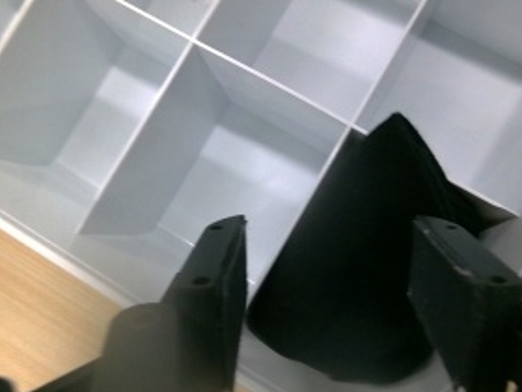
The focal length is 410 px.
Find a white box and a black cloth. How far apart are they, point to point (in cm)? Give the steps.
White box: pixel (114, 120), depth ≈ 19.4 cm
Black cloth: pixel (330, 314), depth ≈ 12.5 cm
Gap across the image ≈ 12.5 cm
Depth gap = 19.4 - 12.5 = 6.9 cm
Straight-line distance = sqrt(gap across the image^2 + depth gap^2) = sqrt(12.5^2 + 6.9^2) = 14.3 cm
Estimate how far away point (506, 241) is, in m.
0.124
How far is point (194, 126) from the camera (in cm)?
17.0
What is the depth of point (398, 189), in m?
0.122
